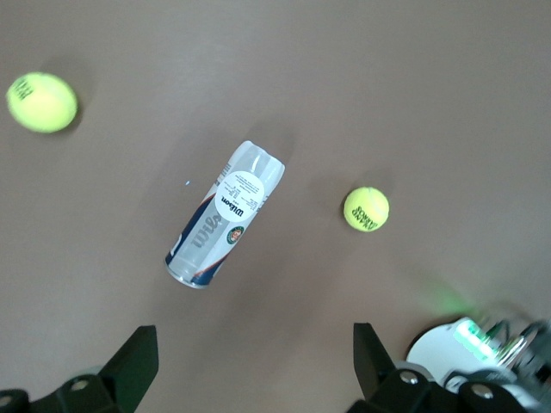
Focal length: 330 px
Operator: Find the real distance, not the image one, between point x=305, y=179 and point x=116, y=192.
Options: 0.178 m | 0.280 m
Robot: 0.280 m
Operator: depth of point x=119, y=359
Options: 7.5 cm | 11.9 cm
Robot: 11.9 cm
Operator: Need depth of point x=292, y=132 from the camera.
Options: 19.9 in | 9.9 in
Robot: 19.9 in
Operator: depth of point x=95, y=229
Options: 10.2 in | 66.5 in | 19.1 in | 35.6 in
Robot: 19.1 in
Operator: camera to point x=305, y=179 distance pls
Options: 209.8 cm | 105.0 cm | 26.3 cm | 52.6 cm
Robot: 52.6 cm
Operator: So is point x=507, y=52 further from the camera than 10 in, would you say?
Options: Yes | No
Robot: Yes
